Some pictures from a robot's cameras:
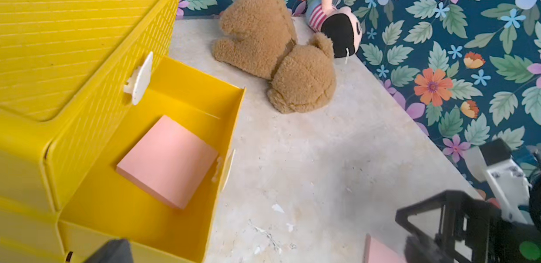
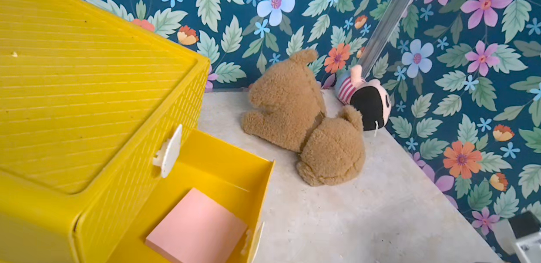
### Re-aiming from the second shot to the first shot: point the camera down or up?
Down

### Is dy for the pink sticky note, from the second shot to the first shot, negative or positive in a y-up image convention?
Positive

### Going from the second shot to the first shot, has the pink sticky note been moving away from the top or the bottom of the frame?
The bottom

